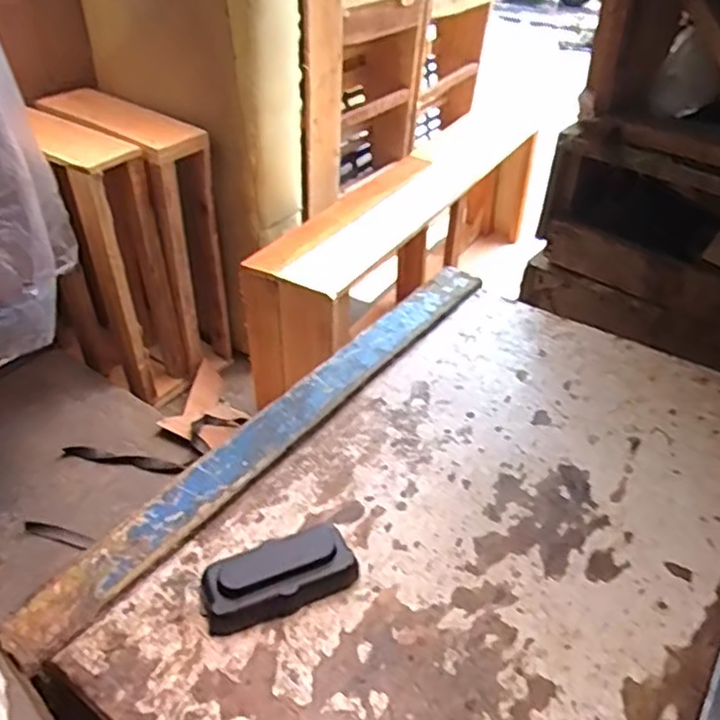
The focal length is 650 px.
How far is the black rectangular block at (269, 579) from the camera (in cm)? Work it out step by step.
Endpoints: (203, 603), (353, 553)
Actual span ≈ 11.3 cm
Apparent span = √((353 - 203)² + (603 - 553)²) = 158 px
Distance = focal length · actual span / apparent span = 650 · 11.3 / 158 = 46.5 cm
